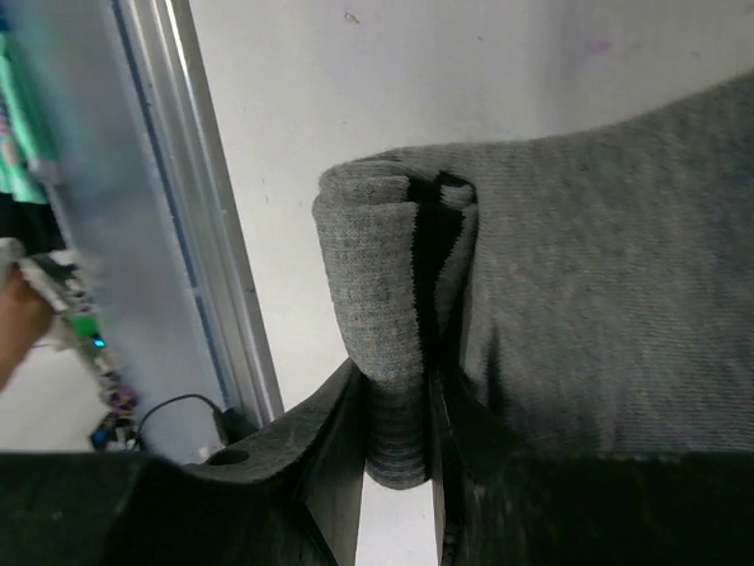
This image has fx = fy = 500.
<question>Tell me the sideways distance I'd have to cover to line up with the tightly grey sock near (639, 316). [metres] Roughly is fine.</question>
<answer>right: 0.05 metres</answer>
